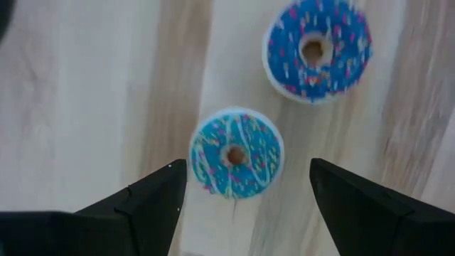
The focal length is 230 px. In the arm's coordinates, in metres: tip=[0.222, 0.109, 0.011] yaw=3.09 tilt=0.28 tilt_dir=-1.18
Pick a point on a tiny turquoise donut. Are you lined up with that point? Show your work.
Tiny turquoise donut: at (236, 153)
Going straight down, the gripper lands at: (250, 170)
Error right in the picture ≈ -0.007 m
Error up in the picture ≈ 0.010 m
Picture right, in the arm's axes = (cos(yaw), sin(yaw)) = (cos(3.09), sin(3.09)) = (-0.999, 0.052)
Picture up, in the arm's axes = (-sin(yaw), cos(yaw)) = (-0.052, -0.999)
Move = error right × picture right + error up × picture up = -0.007 × (-0.999, 0.052) + 0.010 × (-0.052, -0.999) = (0.006, -0.010) m
Target = tip + move = (0.222, 0.109) + (0.006, -0.010) = (0.228, 0.099) m
Length of the move = √(0.006² + (-0.010)²) = 0.012 m
Lined up (within 0.02 m)? 0.012 < 0.02, so yes
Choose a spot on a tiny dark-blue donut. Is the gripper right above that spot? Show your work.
Tiny dark-blue donut: at (318, 48)
Going straight down, the gripper lands at: (250, 170)
Error right in the picture ≈ 0.029 m
Error up in the picture ≈ 0.056 m
Picture right, in the arm's axes = (cos(yaw), sin(yaw)) = (cos(3.09), sin(3.09)) = (-0.999, 0.052)
Picture up, in the arm's axes = (-sin(yaw), cos(yaw)) = (-0.052, -0.999)
Move = error right × picture right + error up × picture up = 0.029 × (-0.999, 0.052) + 0.056 × (-0.052, -0.999) = (-0.032, -0.054) m
Target = tip + move = (0.222, 0.109) + (-0.032, -0.054) = (0.190, 0.055) m
Length of the move = √((-0.032)² + (-0.054)²) = 0.063 m
Lined up (within 0.02 m)? 0.063 ≥ 0.02, so no
